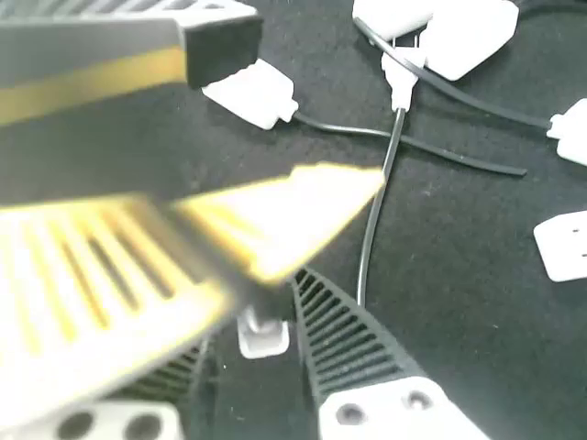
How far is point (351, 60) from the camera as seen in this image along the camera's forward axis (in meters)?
0.256

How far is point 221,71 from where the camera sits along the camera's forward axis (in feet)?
0.292

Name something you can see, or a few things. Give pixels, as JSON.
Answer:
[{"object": "black cords", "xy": [371, 220]}]

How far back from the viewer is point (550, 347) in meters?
0.201

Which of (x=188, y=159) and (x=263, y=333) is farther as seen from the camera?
(x=188, y=159)

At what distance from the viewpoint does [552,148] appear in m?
0.229

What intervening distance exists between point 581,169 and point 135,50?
23.6 centimetres

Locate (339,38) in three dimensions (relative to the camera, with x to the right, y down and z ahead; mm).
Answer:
(32, -110, 261)

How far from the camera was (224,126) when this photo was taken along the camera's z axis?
25.1 cm

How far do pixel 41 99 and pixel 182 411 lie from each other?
6.4cm

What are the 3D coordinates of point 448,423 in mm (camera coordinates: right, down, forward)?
(28, 36, 72)

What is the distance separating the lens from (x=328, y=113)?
24.7cm

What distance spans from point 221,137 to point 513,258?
173 mm

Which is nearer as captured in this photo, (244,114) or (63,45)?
(63,45)

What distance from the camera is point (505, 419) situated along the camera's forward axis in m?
0.194

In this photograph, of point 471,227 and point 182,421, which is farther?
point 471,227

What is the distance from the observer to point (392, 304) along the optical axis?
0.699 ft

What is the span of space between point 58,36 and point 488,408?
0.718 ft
